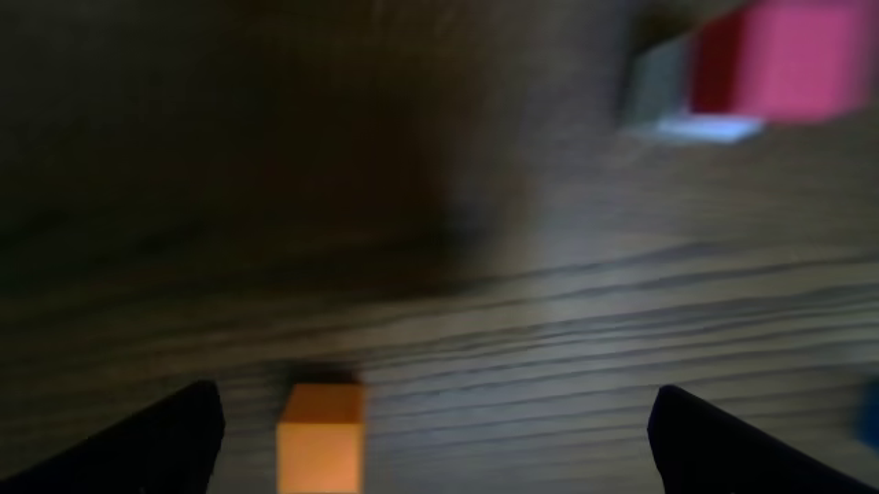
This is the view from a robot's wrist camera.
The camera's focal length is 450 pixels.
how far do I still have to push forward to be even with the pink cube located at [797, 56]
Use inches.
1.9 in

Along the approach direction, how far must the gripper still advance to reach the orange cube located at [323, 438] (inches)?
1.0 in

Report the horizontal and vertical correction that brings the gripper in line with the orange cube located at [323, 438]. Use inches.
1.4 in left, then 1.6 in down

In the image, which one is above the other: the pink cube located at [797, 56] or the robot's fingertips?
the pink cube located at [797, 56]

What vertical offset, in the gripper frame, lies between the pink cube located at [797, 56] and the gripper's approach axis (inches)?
2.7 in up

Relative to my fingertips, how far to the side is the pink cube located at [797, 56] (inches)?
3.5 in right

